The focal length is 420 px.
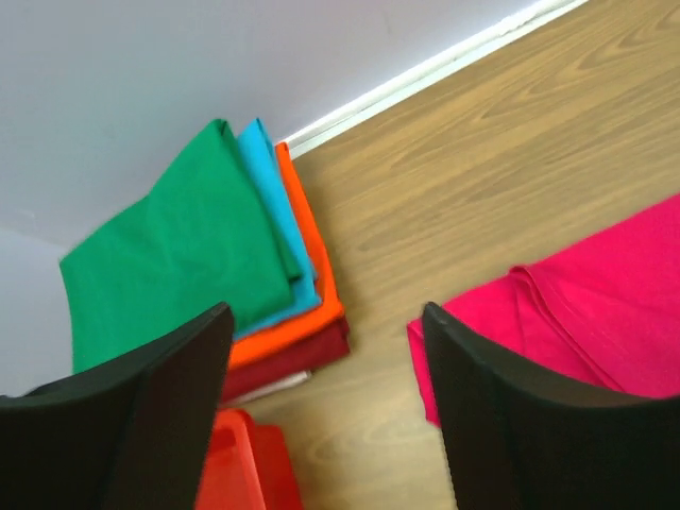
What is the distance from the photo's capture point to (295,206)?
408 millimetres

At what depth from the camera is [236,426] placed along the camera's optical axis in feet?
1.08

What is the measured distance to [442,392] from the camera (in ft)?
0.41

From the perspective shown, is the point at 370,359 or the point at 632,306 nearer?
the point at 632,306

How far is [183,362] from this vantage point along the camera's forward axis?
0.10 metres

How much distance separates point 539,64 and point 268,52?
0.846ft

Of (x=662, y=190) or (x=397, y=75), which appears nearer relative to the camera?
(x=662, y=190)

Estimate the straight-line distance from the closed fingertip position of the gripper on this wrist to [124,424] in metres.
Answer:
0.08

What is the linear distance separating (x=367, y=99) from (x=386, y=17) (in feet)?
0.30

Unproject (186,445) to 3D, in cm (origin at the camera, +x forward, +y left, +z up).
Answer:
(10.7, 4.1, -4.8)

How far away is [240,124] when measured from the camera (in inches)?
18.43

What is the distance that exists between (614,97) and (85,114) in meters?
0.49

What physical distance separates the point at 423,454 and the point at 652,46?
0.40 meters

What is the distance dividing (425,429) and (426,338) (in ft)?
0.76

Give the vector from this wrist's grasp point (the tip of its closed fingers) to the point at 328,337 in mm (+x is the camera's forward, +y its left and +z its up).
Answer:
(222, 6, -50)

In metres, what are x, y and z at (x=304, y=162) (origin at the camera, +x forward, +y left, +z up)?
(0.480, 0.044, 0.113)

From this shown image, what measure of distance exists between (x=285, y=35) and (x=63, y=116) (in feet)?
0.75

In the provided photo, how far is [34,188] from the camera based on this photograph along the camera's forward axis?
1.551ft

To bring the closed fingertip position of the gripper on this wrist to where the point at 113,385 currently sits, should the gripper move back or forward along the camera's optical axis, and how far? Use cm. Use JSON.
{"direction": "back", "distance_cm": 7.1}

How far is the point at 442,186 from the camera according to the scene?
39.9cm

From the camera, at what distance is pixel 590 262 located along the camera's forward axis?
1.045 feet

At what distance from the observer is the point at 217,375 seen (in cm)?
13.2

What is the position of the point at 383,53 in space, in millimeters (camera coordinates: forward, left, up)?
(428, -42, 213)

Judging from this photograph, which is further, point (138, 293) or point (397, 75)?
point (397, 75)

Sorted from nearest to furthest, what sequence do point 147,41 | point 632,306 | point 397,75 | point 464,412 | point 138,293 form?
point 464,412 → point 632,306 → point 147,41 → point 138,293 → point 397,75

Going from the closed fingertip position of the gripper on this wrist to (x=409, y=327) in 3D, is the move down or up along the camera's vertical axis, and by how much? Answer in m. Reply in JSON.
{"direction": "down", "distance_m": 0.039}

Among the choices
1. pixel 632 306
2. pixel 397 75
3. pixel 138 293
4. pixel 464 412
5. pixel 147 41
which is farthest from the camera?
pixel 397 75
